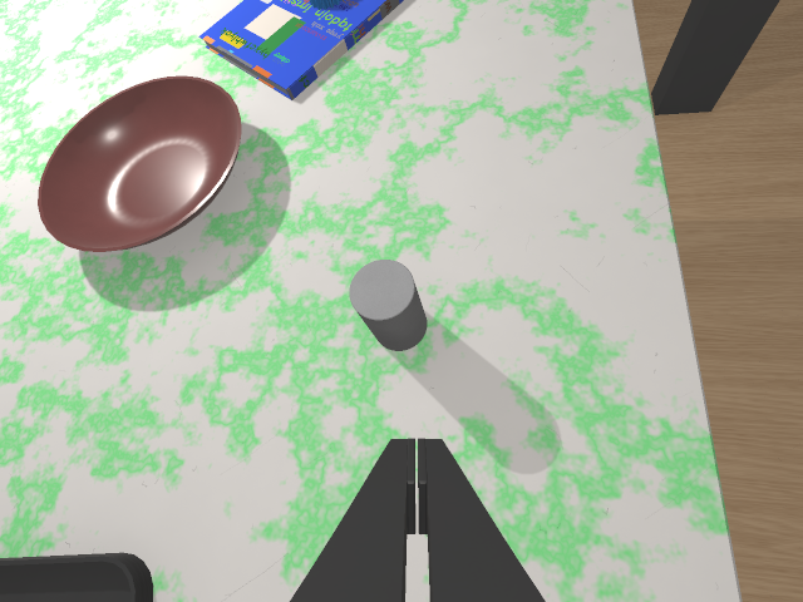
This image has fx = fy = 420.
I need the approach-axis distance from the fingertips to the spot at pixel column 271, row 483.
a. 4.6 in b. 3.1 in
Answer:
a
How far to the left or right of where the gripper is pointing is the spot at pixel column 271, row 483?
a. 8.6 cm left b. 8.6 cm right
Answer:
a
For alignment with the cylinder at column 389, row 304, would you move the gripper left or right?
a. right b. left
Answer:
b
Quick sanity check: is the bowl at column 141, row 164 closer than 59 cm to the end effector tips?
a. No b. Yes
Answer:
b
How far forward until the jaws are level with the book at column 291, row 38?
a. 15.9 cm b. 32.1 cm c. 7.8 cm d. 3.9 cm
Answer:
b
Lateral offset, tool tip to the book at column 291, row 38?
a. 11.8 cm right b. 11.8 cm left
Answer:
b
